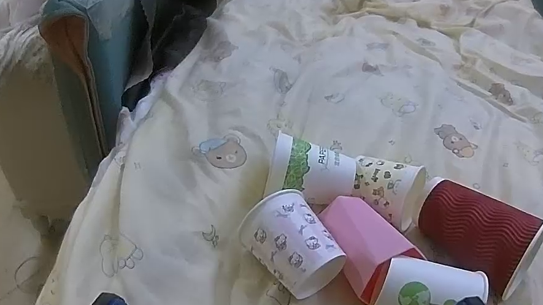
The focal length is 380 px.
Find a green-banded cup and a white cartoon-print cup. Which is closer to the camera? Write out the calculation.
Green-banded cup: pixel (315, 168), depth ~ 35.8 cm
White cartoon-print cup: pixel (293, 248), depth ~ 28.6 cm
Compare the depths: 28.6 < 35.8
Closer to the camera: white cartoon-print cup
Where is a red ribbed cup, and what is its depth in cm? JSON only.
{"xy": [480, 229], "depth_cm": 31.1}
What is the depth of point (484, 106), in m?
0.61
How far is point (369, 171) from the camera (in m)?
0.37
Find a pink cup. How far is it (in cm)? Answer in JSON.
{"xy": [364, 242], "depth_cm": 30.2}
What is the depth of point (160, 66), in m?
0.59
